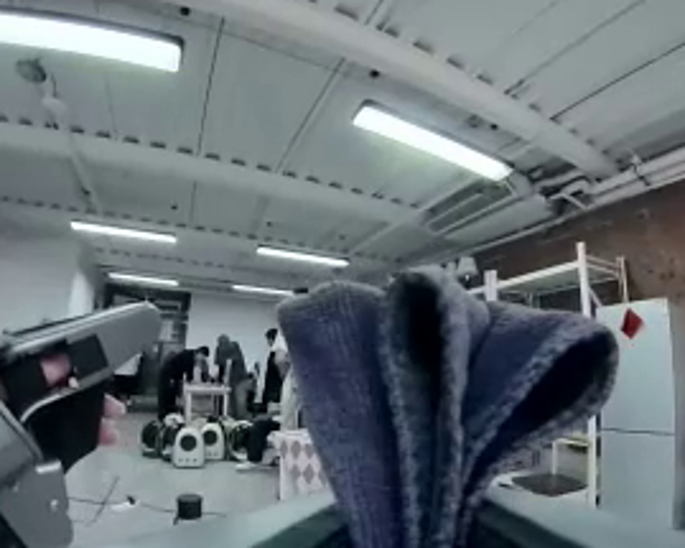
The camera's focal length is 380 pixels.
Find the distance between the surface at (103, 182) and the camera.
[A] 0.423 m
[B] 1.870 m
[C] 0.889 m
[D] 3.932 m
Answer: [D] 3.932 m
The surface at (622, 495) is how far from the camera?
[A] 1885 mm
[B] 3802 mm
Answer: [A] 1885 mm
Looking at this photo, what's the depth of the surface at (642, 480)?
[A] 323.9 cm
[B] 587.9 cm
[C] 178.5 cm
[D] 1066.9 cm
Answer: [C] 178.5 cm
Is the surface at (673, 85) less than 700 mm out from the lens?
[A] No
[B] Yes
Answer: [A] No
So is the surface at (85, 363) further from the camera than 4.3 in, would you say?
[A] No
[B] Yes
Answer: [B] Yes
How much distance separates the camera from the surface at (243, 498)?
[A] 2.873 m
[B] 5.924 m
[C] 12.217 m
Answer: [A] 2.873 m
